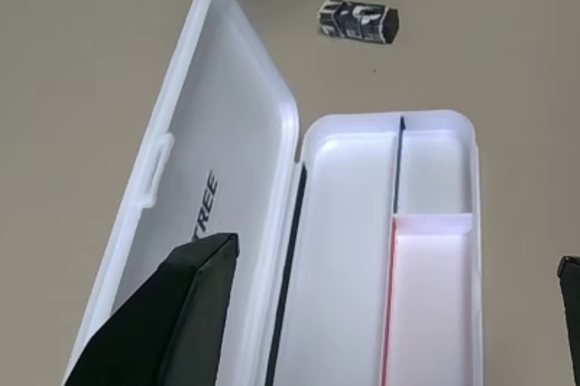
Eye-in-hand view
(1) how wide the block located at 360,22 is? Answer in cm. Reply in plain English.
Solution: A gripper closing on the block located at 360,22 needs an opening of about 2.0 cm.
(2) Which is at a greater distance from the camera, the open case located at 433,331 or the block located at 360,22? Reply in plain English.
Solution: From the camera's viewpoint, the farther of the open case located at 433,331 and the block located at 360,22 is the block.
(3) How long is the block located at 360,22? Answer in cm. Reply in plain English.
Solution: Based on the photo, the length of the block located at 360,22 is estimated at 4.8 cm.
